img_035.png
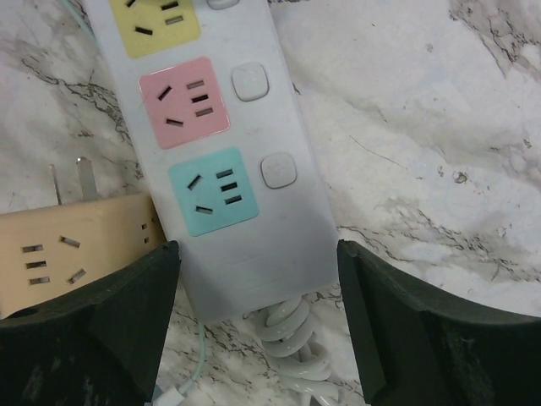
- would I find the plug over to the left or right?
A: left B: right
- A
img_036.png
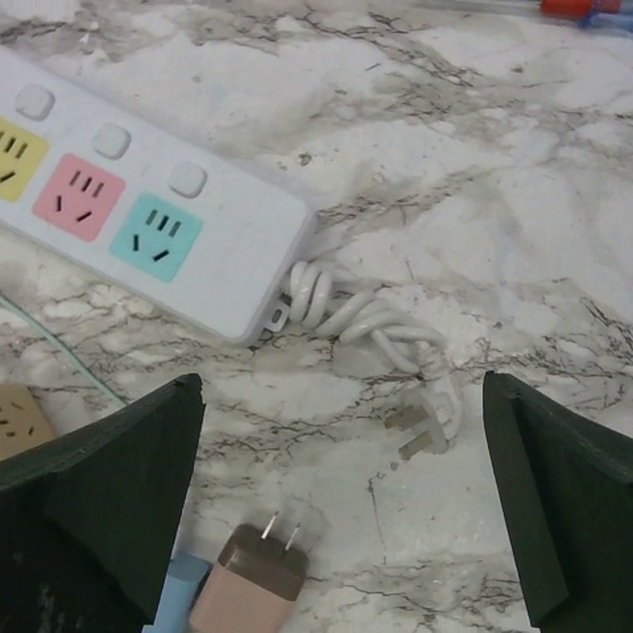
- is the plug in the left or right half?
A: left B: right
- B
